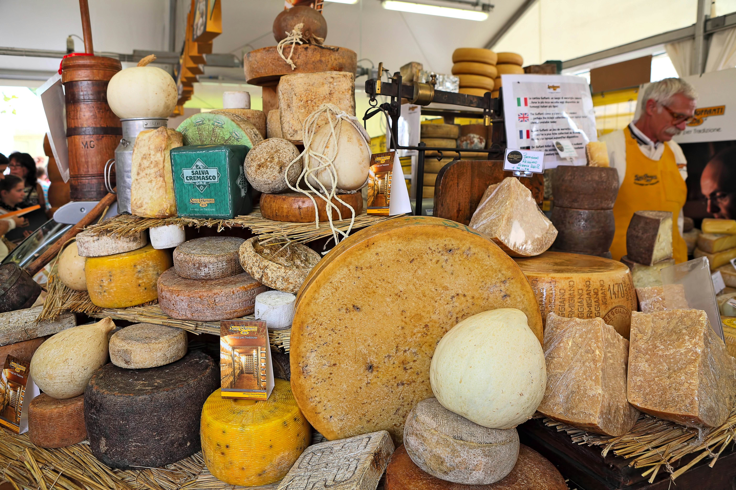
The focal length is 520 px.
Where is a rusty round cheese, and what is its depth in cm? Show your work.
Location: (391, 318)
Edges: (299, 404), (482, 236)
Size in pixels = √((482 − 299)² + (404 − 236)²) = 248 px
Physical size ≈ 50.9 cm
Distance from the camera = focal length × physical size / size in pixels = 520 × 50.9 / 248 = 106.7 cm
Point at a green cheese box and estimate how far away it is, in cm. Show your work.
Location: (210, 181)
Edges: (171, 150), (252, 210)
Size in pixels = √((252 − 171)² + (210 − 150)²) = 101 px
Physical size ≈ 26.4 cm
Distance from the camera = focal length × physical size / size in pixels = 520 × 26.4 / 101 = 135.9 cm
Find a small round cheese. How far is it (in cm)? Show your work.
Location: (489, 369)
Edges: (489, 311), (489, 427)
Size in pixels = 427 − 311 = 116 px
Physical size ≈ 20.9 cm
Distance from the camera = focal length × physical size / size in pixels = 520 × 20.9 / 116 = 93.7 cm
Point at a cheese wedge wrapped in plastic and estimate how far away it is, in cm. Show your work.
Location: (514, 220)
Edges: (484, 193), (546, 250)
Size in pixels = √((546 − 484)² + (250 − 193)²) = 84 px
Physical size ≈ 21.4 cm
Distance from the camera = focal length × physical size / size in pixels = 520 × 21.4 / 84 = 132.5 cm
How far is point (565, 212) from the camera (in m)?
1.56
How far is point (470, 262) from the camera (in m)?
1.07
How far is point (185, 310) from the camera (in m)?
1.27
